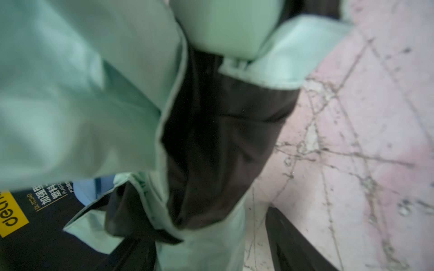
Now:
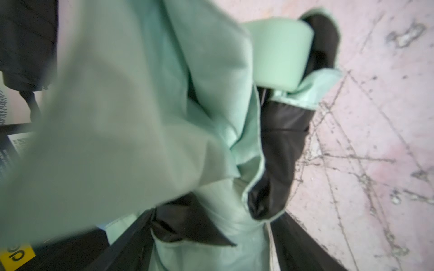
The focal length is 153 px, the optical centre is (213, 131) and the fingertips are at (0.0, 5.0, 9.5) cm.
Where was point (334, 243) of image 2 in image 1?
[321, 245]
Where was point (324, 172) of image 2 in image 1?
[320, 169]
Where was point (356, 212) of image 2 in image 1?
[352, 217]
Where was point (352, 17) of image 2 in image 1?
out of view
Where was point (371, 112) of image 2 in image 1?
[392, 100]
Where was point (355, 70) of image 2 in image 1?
[380, 39]
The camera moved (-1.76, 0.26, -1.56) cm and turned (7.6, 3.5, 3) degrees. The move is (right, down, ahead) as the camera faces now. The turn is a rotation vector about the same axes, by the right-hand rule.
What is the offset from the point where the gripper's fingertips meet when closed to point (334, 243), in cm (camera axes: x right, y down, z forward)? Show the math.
Same point in image 1: (321, 245)
Lens distortion: small
With the camera's turn undone = (321, 245) rotated by (-7.6, -3.5, -3) degrees = (325, 268)
Shift in y = 268 - 243 = 25 px
Pixels from centre = 268 - 131 = 137 px
Depth = (focal length · move down - pixels from centre · move ahead) / shift = (153 · 0.26 - 137 · (-1.56)) / 25 = (39.78 - (-213.72)) / 25 = 253.5 / 25 = 10.1 cm
Right of the camera ≈ 8.0 cm
Down from the camera ≈ 6.9 cm
Offset = (right, down, depth) - fingertips = (8.0, 6.9, 10.1) - (0.0, 5.0, 9.5) = (8.0, 1.9, 0.6) cm
Between the fingers? no
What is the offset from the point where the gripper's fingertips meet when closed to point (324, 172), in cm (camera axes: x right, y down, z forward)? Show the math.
Same point in image 1: (320, 169)
Lens distortion: small
With the camera's turn undone = (320, 169) rotated by (-7.6, -3.5, -3) degrees = (313, 184)
Shift in y = 184 - 172 = 12 px
Pixels from centre = 184 - 131 = 53 px
Depth = (focal length · move down - pixels from centre · move ahead) / shift = (153 · 0.26 - 53 · (-1.56)) / 12 = (39.78 - (-82.68)) / 12 = 122.46 / 12 = 10.2 cm
Right of the camera ≈ 7.4 cm
Down from the camera ≈ 2.5 cm
Offset = (right, down, depth) - fingertips = (7.4, 2.5, 10.2) - (0.0, 5.0, 9.5) = (7.4, -2.5, 0.7) cm
Between the fingers? no
